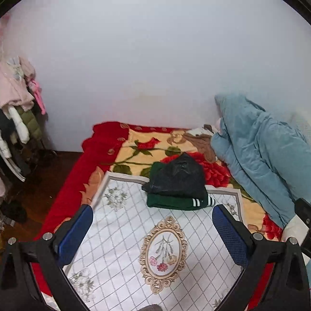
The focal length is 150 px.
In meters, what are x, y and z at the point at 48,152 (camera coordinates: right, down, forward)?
(-1.508, -0.067, 1.661)

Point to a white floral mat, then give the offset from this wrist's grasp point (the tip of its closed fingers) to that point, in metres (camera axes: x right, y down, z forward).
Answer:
(131, 239), offset (-0.107, 0.346, 0.460)

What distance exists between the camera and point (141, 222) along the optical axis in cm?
66.2

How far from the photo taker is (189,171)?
0.766 m

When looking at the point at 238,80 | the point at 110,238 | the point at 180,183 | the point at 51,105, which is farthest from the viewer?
the point at 51,105

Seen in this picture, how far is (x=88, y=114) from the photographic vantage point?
4.294 ft

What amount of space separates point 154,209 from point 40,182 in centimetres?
151.8

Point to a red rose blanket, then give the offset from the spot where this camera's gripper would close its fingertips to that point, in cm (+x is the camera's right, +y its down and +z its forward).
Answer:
(140, 143), offset (-11.1, -13.1, 100.4)

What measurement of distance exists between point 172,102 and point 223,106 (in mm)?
425

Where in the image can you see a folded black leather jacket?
(177, 177)

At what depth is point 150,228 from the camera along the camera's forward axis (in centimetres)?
64.0

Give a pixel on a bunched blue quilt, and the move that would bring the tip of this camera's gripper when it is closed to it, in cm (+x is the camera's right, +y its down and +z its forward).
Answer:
(263, 153), offset (69.2, -6.2, 61.9)

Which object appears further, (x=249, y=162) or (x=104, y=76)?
(x=104, y=76)

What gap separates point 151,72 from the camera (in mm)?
1014

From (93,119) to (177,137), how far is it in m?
0.838

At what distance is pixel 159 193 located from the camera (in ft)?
2.332

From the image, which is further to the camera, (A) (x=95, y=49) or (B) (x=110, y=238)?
(A) (x=95, y=49)

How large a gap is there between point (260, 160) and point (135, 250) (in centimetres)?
88.9

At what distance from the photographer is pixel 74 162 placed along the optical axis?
159.8 cm

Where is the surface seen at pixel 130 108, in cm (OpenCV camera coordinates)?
(-21.8, -41.9, 124.0)

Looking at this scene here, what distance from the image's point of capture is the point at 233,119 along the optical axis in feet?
2.967
